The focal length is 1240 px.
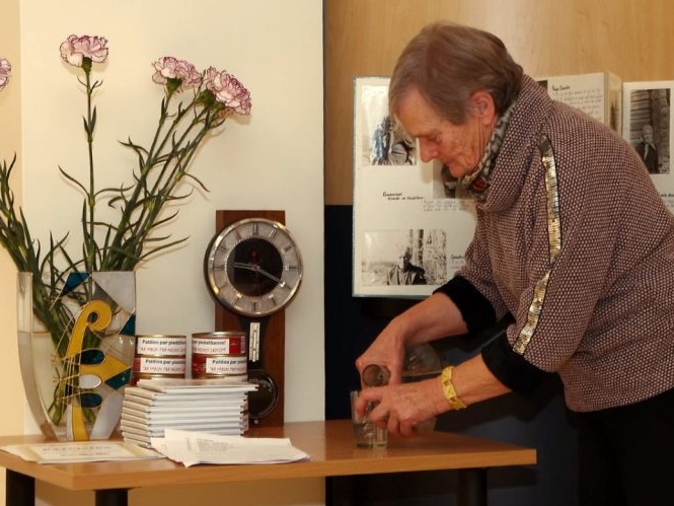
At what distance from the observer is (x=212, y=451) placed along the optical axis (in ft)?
6.96

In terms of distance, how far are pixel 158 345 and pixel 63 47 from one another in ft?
1.99

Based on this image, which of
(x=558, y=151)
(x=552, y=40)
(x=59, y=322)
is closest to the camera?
(x=558, y=151)

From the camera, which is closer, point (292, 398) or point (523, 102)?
point (523, 102)

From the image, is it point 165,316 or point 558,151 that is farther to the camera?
point 165,316

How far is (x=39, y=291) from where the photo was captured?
2.44m

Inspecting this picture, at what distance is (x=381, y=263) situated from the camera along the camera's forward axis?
2.82m

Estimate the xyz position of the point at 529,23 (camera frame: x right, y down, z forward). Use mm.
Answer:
(468, -557, 3001)

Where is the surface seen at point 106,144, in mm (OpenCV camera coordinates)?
(-484, -228, 2643)

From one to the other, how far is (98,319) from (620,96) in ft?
4.07

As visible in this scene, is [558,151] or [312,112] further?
[312,112]

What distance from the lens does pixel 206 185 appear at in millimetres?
2750

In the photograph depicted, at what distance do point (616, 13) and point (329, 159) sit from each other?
79cm

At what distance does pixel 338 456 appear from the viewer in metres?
2.17

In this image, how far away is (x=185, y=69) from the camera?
2.53 meters

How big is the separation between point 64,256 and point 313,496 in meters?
0.82

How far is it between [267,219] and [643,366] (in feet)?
3.08

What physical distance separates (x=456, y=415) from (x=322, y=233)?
521 mm

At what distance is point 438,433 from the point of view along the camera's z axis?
8.30 ft

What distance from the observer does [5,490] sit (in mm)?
2531

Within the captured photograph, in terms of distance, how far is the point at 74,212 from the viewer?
261 cm

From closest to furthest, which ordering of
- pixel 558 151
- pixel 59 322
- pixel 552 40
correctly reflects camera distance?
pixel 558 151, pixel 59 322, pixel 552 40

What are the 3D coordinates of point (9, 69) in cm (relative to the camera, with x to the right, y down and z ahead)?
(-63, -35, 242)
